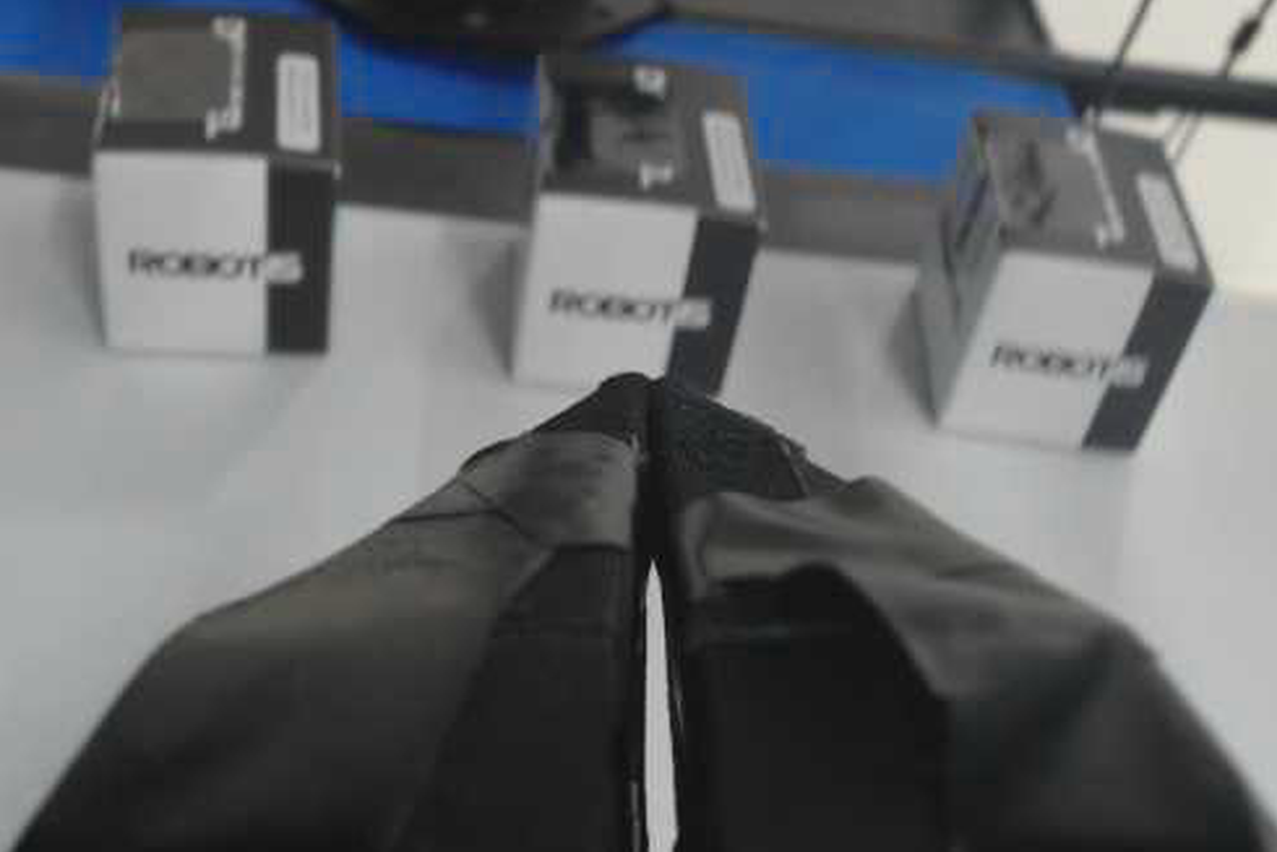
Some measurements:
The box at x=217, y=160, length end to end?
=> close to 0.076 metres
